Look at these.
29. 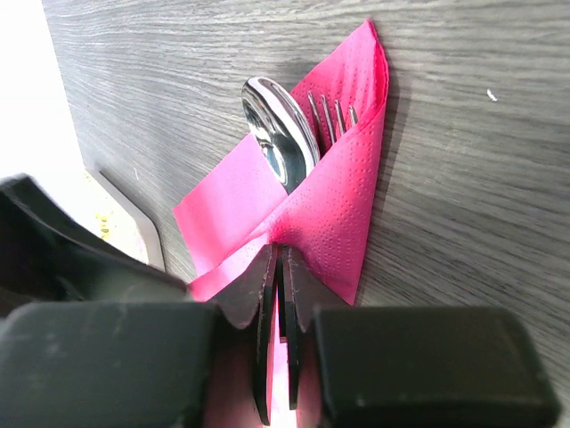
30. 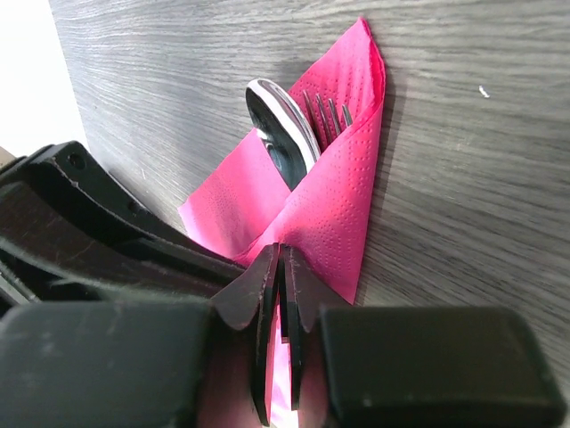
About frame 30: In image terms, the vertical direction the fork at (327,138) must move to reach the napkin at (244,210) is down.
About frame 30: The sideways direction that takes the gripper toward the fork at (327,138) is right.
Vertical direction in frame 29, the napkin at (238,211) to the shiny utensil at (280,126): up.
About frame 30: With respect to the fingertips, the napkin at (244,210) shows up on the left side of the frame.
